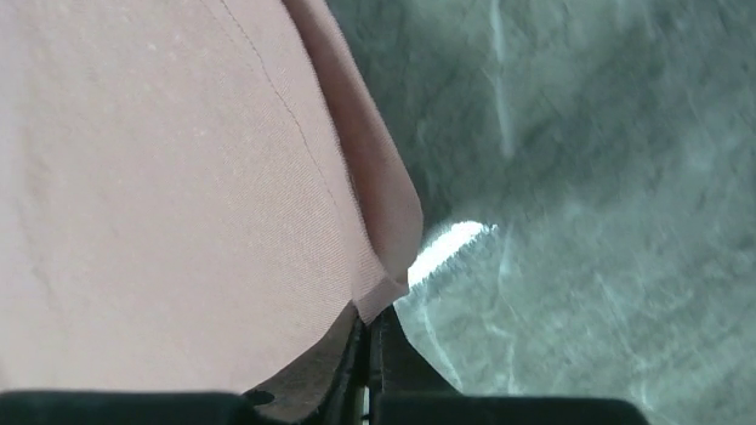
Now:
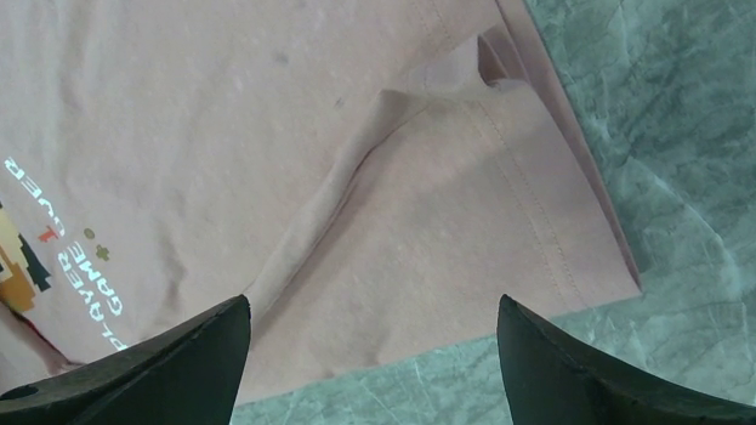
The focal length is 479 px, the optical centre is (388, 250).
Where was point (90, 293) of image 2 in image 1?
out of view
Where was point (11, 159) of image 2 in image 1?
out of view
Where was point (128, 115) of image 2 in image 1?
out of view
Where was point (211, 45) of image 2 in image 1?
out of view
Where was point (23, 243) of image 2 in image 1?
out of view
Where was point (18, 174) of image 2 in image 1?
out of view
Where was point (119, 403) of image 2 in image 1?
on the gripper
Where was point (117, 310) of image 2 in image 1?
out of view
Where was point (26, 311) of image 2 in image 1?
out of view
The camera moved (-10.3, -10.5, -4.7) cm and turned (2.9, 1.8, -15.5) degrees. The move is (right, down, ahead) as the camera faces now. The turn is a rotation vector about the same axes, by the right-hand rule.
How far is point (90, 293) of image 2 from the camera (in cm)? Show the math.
Same point in image 1: out of view, so can't triangulate
Estimated depth ≈ 32.0 cm
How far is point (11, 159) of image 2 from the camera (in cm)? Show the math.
Same point in image 1: out of view, so can't triangulate
Estimated depth ≈ 30.1 cm
